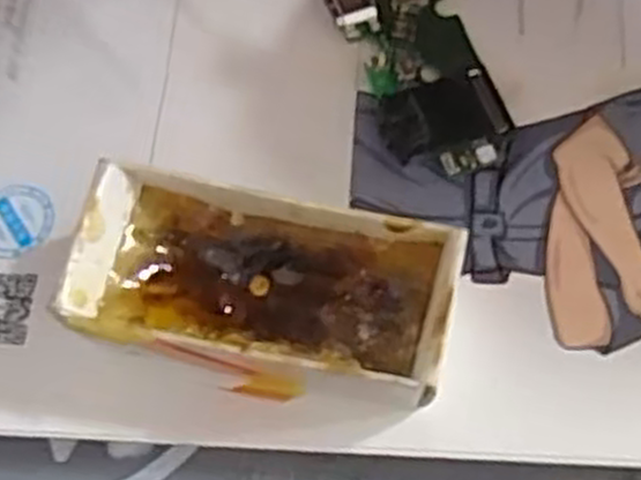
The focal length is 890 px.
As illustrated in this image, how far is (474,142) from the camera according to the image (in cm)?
13.0

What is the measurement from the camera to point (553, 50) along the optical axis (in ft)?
0.45

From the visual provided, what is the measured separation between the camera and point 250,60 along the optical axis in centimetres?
14.0

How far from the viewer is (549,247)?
0.13 meters

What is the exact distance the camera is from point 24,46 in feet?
0.48

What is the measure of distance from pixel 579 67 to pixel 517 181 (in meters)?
0.02

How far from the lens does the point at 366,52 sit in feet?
0.45

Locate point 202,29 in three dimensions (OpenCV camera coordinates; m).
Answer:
(-0.018, -0.034, 0.143)

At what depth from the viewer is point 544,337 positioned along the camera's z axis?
0.398 ft

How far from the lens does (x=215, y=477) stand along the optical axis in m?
0.13

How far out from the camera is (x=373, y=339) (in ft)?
0.37

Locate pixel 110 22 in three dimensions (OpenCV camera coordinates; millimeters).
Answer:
(-34, -36, 147)

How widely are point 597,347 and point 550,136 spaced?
0.107ft

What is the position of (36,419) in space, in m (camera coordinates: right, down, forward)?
(-0.038, 0.024, 0.123)
